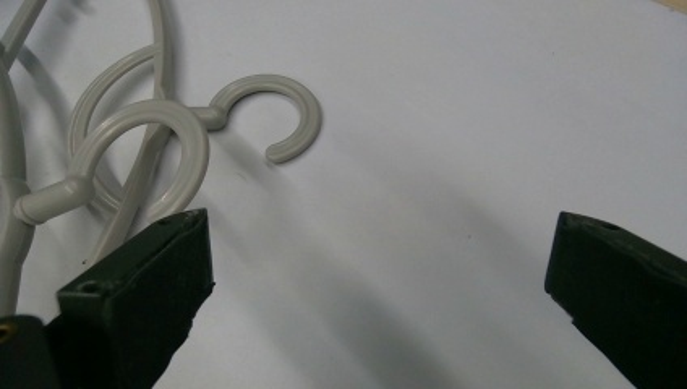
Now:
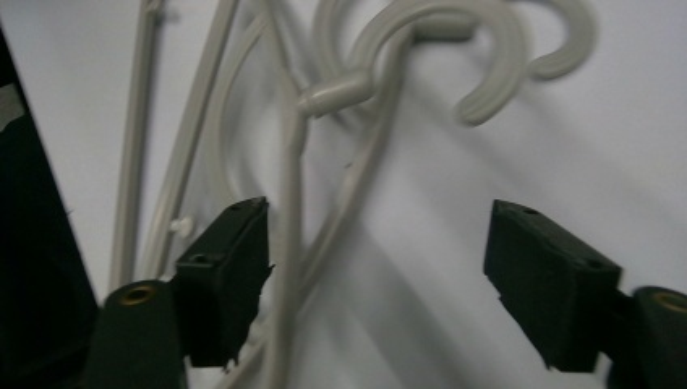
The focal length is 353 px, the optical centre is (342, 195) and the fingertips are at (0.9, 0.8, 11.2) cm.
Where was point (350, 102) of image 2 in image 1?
[64, 209]
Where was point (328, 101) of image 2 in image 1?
[37, 210]
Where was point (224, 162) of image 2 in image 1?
out of view
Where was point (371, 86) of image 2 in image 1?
[93, 189]
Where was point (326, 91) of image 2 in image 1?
[36, 201]
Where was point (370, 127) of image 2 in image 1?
[112, 218]
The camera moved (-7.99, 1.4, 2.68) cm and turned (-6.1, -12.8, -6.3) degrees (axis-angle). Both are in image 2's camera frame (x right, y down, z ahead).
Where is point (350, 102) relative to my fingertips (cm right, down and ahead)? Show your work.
In image 1: (64, 209)
Lens distortion: small
With the camera's turn undone = (64, 209) rotated by (6.1, 12.8, 6.3) degrees = (175, 149)
Shift in x = 175 - 350 = -175 px
Pixels from centre = 175 - 342 = -167 px
Depth = (focal length * move right - pixels from centre * move ahead) / shift = (353 * (-7.99) - (-167) * 2.68) / (-175) = (-2820.47 - (-447.56)) / (-175) = -2372.91 / (-175) = 13.6 cm
Right of the camera = (x - centre x) * depth / focal length = (350 - 342) * 13.6 / 353 = 0.3 cm
Down from the camera = (y - centre y) * depth / focal length = (102 - 195) * 13.6 / 353 = -3.6 cm
Offset = (right, down, depth) - fingertips = (0.3, -3.6, 13.6) - (0.9, 0.8, 11.2) = (-0.6, -4.4, 2.4) cm
Is that point where the fingertips would close? no
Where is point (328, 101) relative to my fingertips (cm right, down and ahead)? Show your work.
In image 1: (37, 210)
Lens distortion: small
With the camera's turn undone = (37, 210) rotated by (6.1, 12.8, 6.3) degrees = (155, 148)
Shift in x = 155 - 328 = -173 px
Pixels from centre = 155 - 342 = -187 px
Depth = (focal length * move right - pixels from centre * move ahead) / shift = (353 * (-7.99) - (-187) * 2.68) / (-173) = (-2820.47 - (-501.16)) / (-173) = -2319.31 / (-173) = 13.4 cm
Right of the camera = (x - centre x) * depth / focal length = (328 - 342) * 13.4 / 353 = -0.5 cm
Down from the camera = (y - centre y) * depth / focal length = (101 - 195) * 13.4 / 353 = -3.6 cm
Offset = (right, down, depth) - fingertips = (-0.5, -3.6, 13.4) - (0.9, 0.8, 11.2) = (-1.4, -4.4, 2.2) cm
Is that point where the fingertips would close? no
